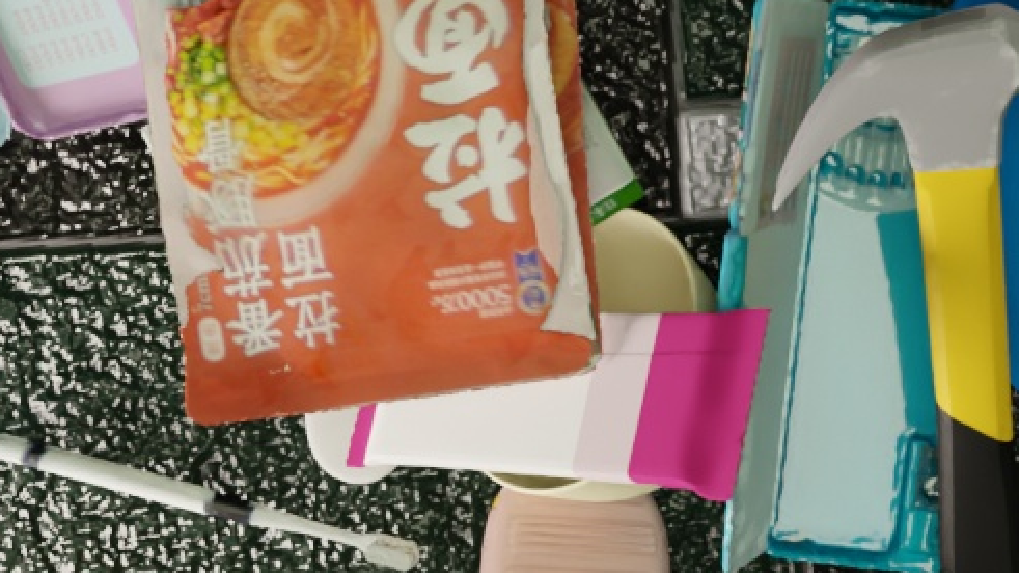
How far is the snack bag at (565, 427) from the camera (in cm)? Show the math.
Edge pixels: (357, 408), (745, 435)
Actual span ≈ 14.6 cm
Span in pixels = √((745 - 357)² + (435 - 408)²) = 389 px
Focal length ≈ 1900 px
Depth = focal length · actual span / span in pixels = 1900 · 14.6 / 389 = 71.3 cm
